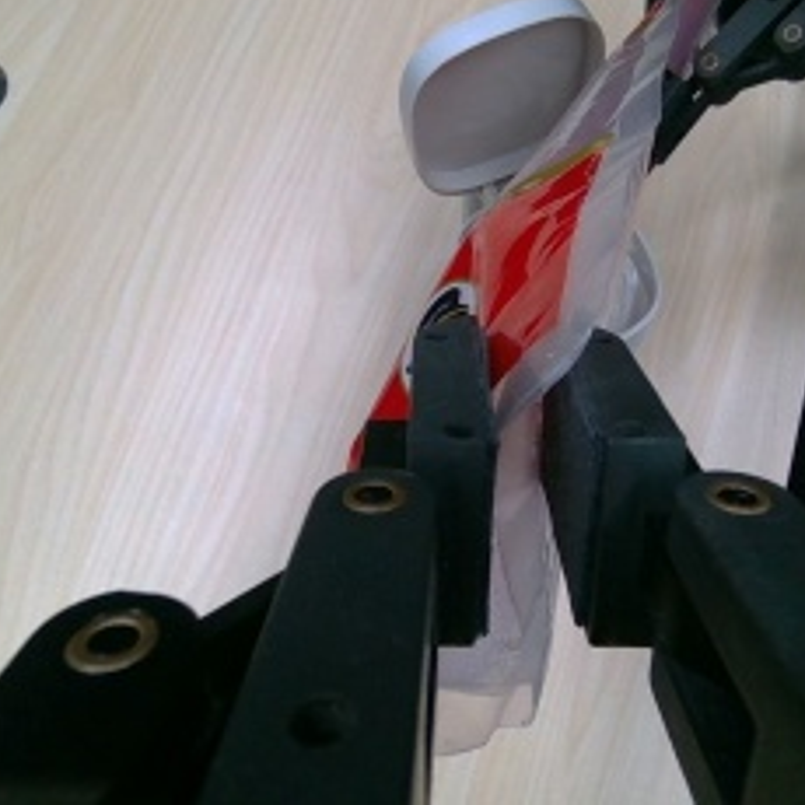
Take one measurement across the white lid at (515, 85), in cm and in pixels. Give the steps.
True size ≈ 7.4 cm
Opposite edges: (408, 130), (602, 49)
Size in the image = √((602 - 408)² + (130 - 49)²) = 210 px
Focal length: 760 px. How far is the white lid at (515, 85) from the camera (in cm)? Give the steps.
Depth = focal length · true size / size in the image = 760 · 7.4 / 210 = 26.8 cm
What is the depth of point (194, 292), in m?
0.415
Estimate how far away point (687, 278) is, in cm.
40.6
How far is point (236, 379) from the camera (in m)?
0.399
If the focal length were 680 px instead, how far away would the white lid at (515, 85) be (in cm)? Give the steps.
Depth = focal length · true size / size in the image = 680 · 7.4 / 210 = 24.0 cm
